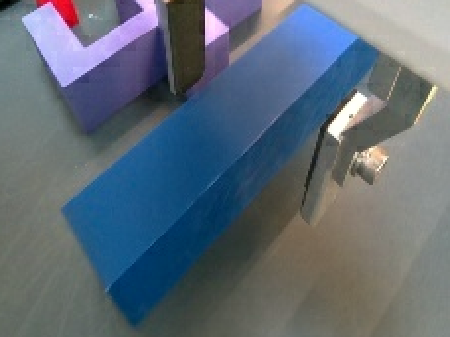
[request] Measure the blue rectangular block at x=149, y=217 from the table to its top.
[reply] about 3.7 cm
